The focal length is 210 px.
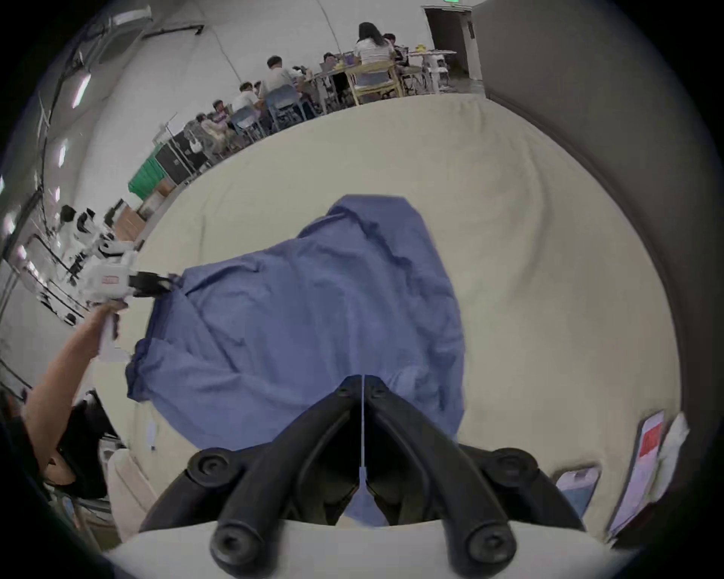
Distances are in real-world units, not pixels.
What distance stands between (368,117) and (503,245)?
74.3 cm

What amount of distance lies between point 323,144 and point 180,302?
591mm

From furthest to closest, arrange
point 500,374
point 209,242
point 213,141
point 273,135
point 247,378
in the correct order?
point 213,141, point 273,135, point 209,242, point 247,378, point 500,374

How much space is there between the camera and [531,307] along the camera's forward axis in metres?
0.191

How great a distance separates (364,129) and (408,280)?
0.609 metres

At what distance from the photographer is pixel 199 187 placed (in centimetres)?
86.8

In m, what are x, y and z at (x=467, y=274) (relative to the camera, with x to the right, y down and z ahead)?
(0.123, -0.018, 0.232)

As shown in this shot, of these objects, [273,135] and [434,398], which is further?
[273,135]

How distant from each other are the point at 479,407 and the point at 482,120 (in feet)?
2.414

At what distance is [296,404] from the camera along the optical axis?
0.164 meters

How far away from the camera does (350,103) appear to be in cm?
290.7

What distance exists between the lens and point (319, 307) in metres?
0.240

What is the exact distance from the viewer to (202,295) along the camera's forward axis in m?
0.318

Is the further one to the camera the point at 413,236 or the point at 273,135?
the point at 273,135

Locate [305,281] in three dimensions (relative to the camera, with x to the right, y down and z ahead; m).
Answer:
(-0.063, -0.009, 0.234)

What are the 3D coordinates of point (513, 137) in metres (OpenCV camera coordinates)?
(0.395, -0.397, 0.369)

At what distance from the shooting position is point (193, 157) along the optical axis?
3368 mm

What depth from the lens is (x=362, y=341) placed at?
0.207 meters

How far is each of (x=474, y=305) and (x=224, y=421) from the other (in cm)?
34.1

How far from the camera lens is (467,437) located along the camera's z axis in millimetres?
151

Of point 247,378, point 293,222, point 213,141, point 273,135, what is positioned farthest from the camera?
point 213,141

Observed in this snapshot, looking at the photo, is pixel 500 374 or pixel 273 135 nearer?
pixel 500 374

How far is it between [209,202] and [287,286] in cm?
69.0
